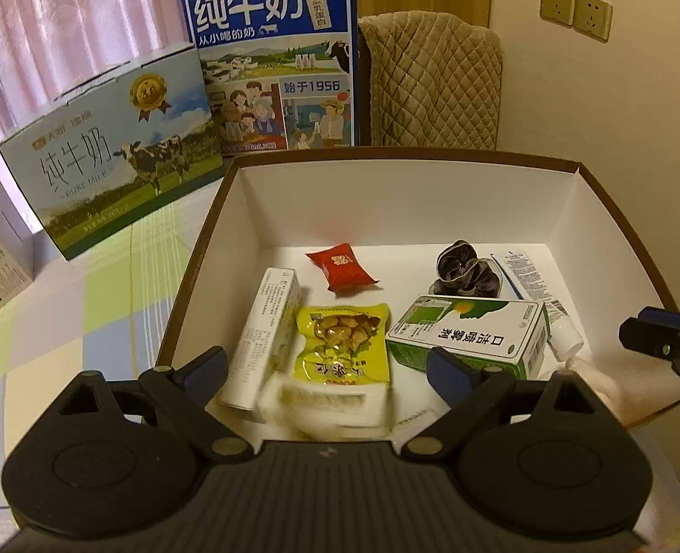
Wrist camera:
real distance the point at (399, 358) to the point at (497, 376)	16.8 centimeters
depth margin the point at (164, 281) over the point at (399, 358)	7.2 centimeters
closer one (the point at (106, 138), the point at (497, 376))	the point at (497, 376)
camera-to-point at (583, 260) distance	27.1 centimeters
depth of the point at (580, 175)	25.8 centimeters
the point at (394, 16) depth from viewpoint	44.2 centimeters
